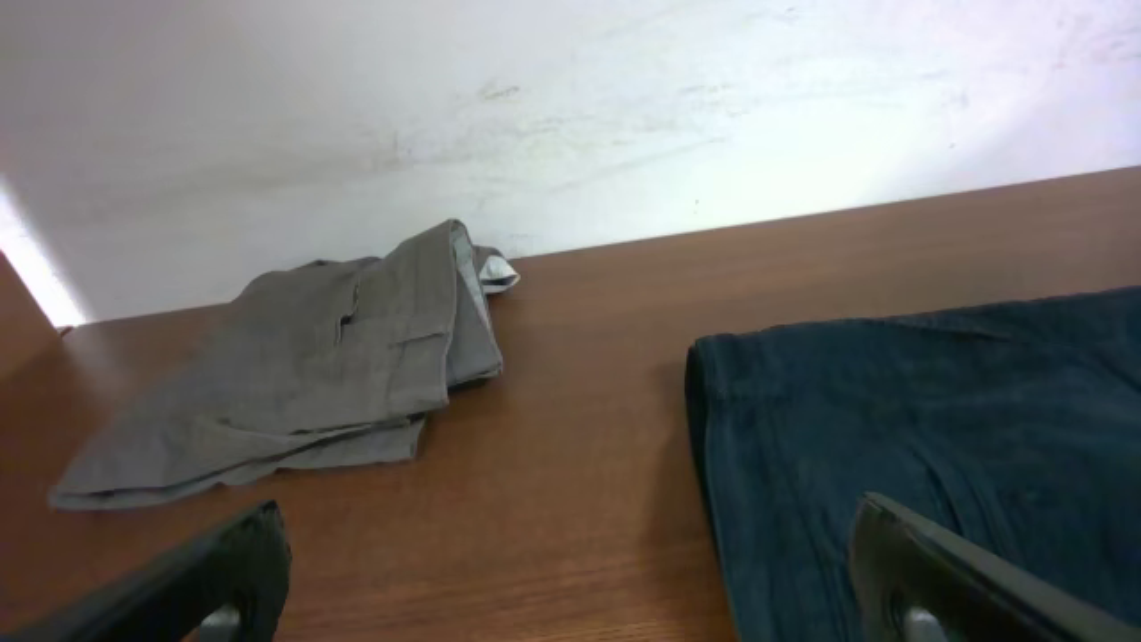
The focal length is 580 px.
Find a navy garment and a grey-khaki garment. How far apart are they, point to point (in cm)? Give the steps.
Navy garment: at (960, 411), depth ≈ 31.2 cm
Grey-khaki garment: at (339, 350), depth ≈ 42.8 cm
Offset in the image plane ≈ 38.4 cm
Depth offset = 42.8 − 31.2 = 11.6 cm
Total distance = √(offset in the image plane² + depth offset²) = √(38.4² + 11.6²) = 40.1 cm
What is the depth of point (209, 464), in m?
0.371
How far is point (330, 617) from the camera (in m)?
0.280
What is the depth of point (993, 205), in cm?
57.2
